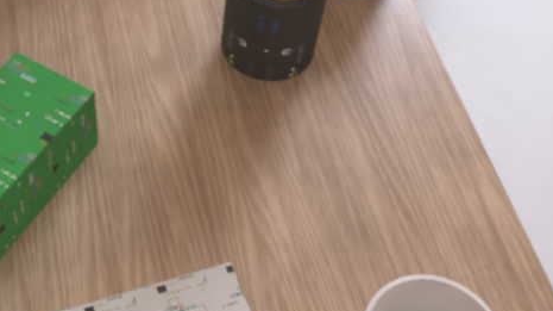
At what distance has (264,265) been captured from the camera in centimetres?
67.0

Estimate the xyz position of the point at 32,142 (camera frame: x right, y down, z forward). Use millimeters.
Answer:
(-179, -9, 625)

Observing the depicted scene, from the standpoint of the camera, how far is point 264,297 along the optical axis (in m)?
0.655

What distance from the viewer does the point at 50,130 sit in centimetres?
63.3

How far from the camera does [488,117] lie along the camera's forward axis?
1937 millimetres

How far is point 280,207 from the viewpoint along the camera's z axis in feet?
2.303

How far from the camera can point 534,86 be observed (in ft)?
6.585

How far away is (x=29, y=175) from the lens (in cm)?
62.1

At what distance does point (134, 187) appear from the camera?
69.5 centimetres

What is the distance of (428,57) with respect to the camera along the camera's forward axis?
81.8 cm
